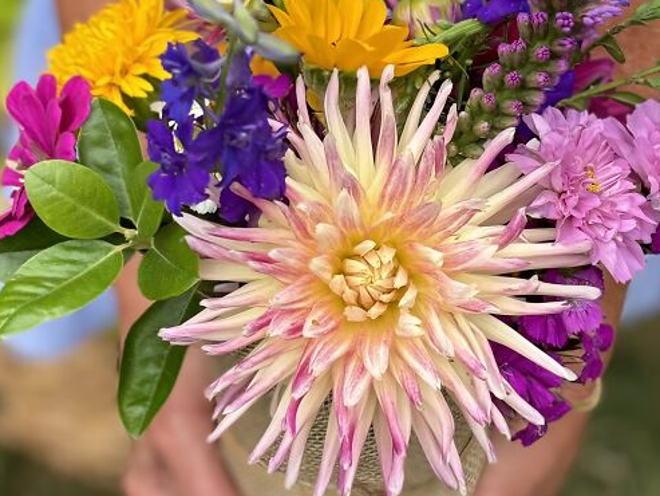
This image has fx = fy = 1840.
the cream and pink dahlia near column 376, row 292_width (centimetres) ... 13.0
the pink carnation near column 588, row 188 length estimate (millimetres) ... 58
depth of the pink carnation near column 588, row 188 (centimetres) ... 57.2
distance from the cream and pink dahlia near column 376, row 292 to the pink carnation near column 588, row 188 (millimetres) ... 73
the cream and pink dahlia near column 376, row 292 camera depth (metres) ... 0.571
